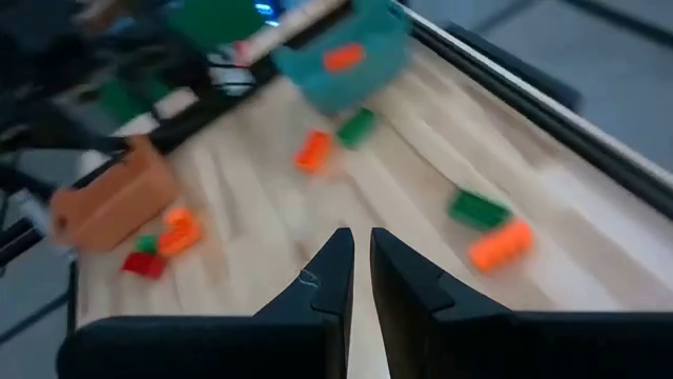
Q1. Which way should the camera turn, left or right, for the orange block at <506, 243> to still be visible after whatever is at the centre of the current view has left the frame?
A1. Right

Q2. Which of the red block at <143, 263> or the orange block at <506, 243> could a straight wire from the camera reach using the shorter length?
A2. The orange block

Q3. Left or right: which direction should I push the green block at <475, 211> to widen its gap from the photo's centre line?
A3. Right

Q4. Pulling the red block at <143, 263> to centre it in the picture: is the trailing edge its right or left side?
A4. Left

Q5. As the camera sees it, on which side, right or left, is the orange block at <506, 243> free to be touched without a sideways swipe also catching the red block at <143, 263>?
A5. Right

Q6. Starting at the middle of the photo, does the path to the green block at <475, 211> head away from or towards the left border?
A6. Away from

